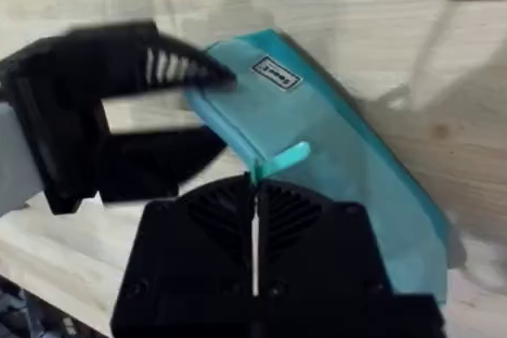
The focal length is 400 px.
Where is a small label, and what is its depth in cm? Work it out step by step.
Pixel: (267, 67)
Endpoints: (258, 62), (294, 85)
Span in the image = √((294 - 258)² + (85 - 62)²) = 43 px
Physical span ≈ 3.2 cm
Depth = focal length × physical span / span in the image = 400 × 3.2 / 43 = 29.8 cm
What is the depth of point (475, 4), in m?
0.24
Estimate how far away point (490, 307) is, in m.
0.28
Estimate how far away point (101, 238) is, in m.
0.53
